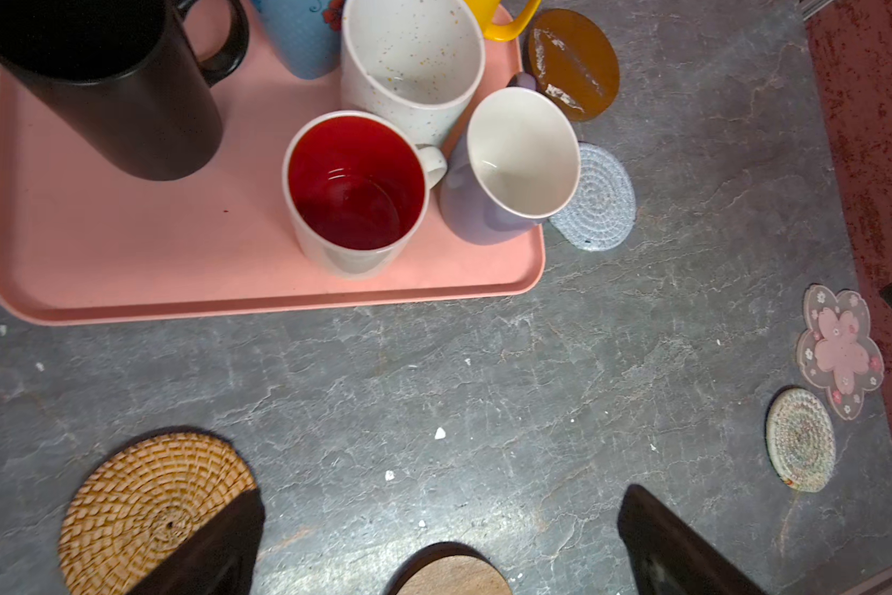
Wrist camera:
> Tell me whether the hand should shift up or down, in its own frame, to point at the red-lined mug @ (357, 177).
up
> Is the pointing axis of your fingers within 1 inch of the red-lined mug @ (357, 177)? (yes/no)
No
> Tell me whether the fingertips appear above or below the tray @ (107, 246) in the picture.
Below
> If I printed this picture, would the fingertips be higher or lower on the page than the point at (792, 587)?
Higher
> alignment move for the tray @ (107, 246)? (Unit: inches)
left: 8.7, then up: 0.4
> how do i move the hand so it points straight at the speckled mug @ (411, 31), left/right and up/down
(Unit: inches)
left: 0.7, then up: 5.2
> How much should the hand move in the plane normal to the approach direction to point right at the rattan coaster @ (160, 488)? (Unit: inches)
left: 7.0, then down: 4.6
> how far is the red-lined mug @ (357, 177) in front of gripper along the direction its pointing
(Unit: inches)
9.3
